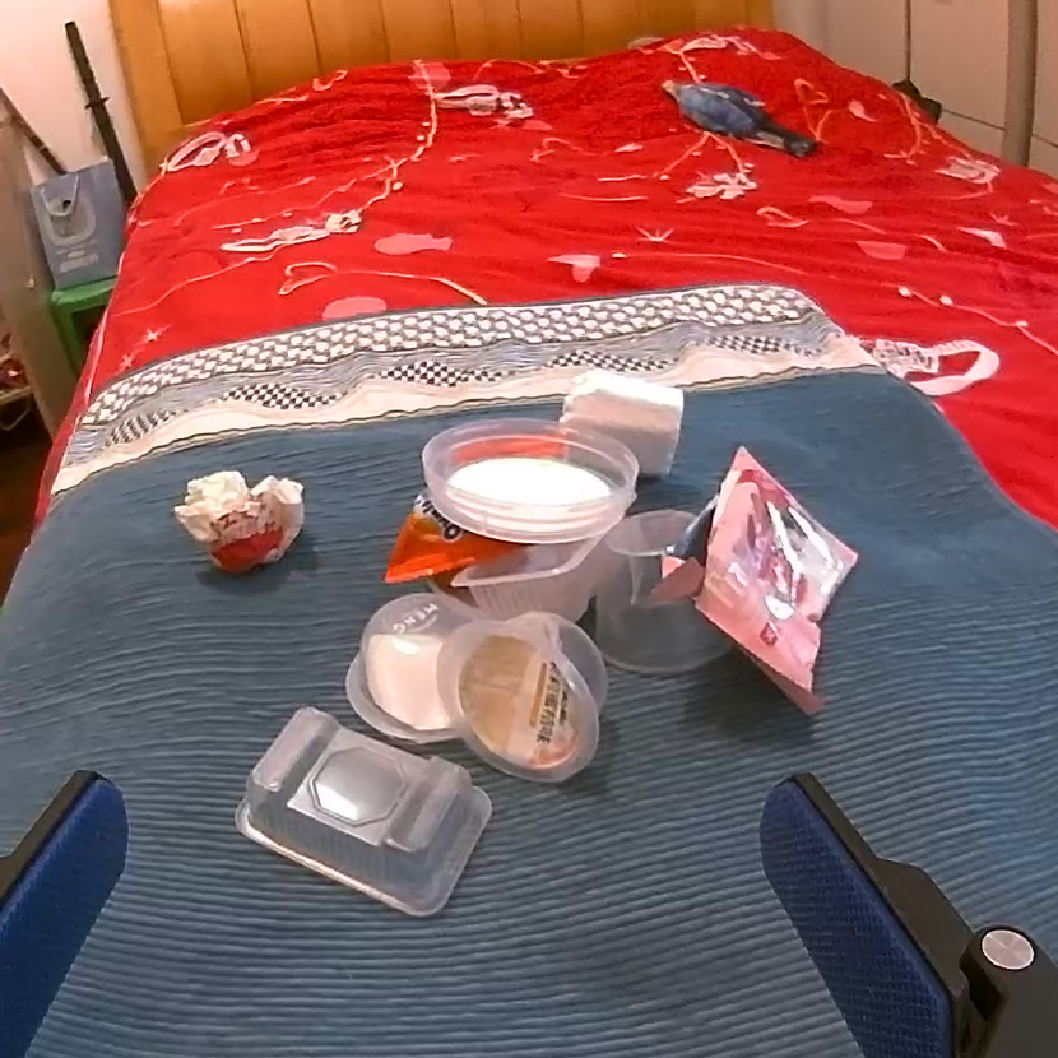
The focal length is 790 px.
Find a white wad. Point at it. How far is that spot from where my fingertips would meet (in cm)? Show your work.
Where the fingertips would meet: at (451, 774), depth ≈ 12.9 cm
White wad: at (621, 420), depth ≈ 39.4 cm
Forward = object depth - fingertip depth = 39.4 - 12.9 = 26.5 cm
Right of the fingertips ≈ 9.0 cm
Down from the fingertips ≈ -10.7 cm
Straight-line distance = sqrt(forward^2 + right^2 + down^2) = sqrt(26.5^2 + 9.0^2 + (-10.7)^2) = 30.0 cm
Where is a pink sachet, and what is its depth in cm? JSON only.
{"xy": [771, 570], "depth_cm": 29.6}
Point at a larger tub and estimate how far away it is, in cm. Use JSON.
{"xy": [524, 490], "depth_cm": 34.2}
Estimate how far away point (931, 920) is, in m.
0.07
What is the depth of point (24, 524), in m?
1.44
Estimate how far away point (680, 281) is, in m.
0.67
